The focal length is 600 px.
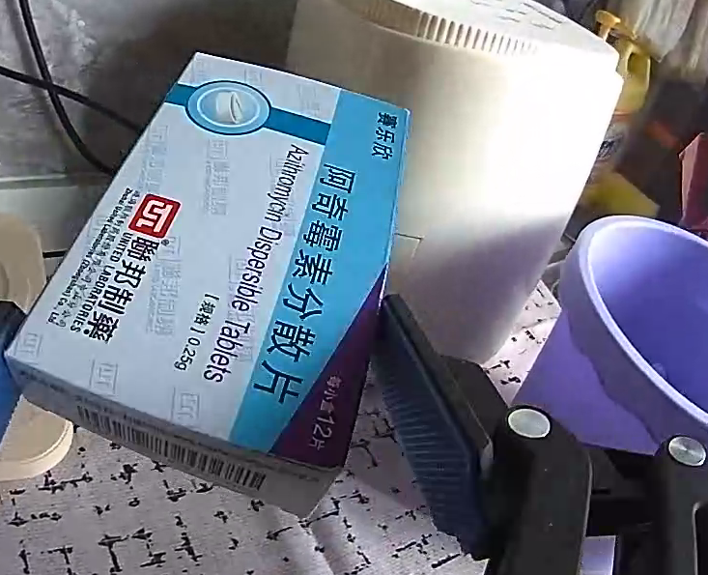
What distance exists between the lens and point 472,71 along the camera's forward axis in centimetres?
27.8

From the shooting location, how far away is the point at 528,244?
0.37 m

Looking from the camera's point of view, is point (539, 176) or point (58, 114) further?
point (58, 114)

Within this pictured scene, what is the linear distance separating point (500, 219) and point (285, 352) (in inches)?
10.27

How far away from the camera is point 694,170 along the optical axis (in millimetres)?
192

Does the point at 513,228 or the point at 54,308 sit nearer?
the point at 54,308

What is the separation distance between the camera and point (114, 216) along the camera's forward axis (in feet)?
0.37

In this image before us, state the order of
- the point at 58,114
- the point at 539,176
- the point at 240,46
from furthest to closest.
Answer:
the point at 240,46 → the point at 58,114 → the point at 539,176

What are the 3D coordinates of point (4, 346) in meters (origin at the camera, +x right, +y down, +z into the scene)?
(-0.061, 0.013, 0.093)

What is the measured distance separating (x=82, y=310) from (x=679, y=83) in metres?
0.87

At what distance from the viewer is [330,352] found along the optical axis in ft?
0.37

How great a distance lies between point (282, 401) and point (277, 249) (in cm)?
3.3

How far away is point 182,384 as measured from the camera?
0.10 m

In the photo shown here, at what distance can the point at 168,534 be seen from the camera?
0.977 ft

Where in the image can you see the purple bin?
(700, 349)

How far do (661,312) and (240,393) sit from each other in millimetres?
382

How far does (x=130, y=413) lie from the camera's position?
96 mm

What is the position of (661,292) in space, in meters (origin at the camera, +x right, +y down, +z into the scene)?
(0.223, 0.015, 0.388)
